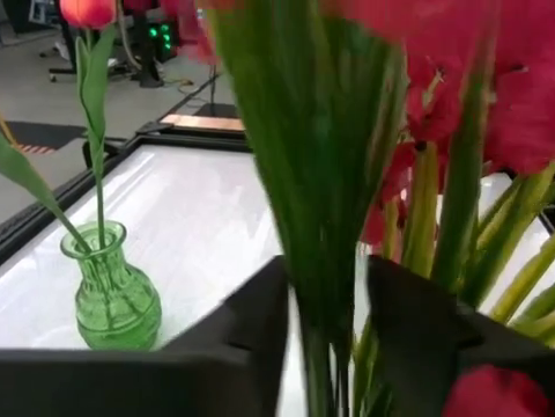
please estimate depth for point column 64, row 326
(in meters) The camera is separated from point column 64, row 326 by 0.406 m.
If I drew a straight line from point column 51, row 93 to point column 293, row 401, how long would it be in meters? The real-world distance between point column 51, row 93 and point column 293, row 401 is approximately 4.248 m.
Tell me how far into the scene point column 51, row 93 sits, measured from the camera. (in meters) The camera sees point column 51, row 93 at a depth of 3.723 m.
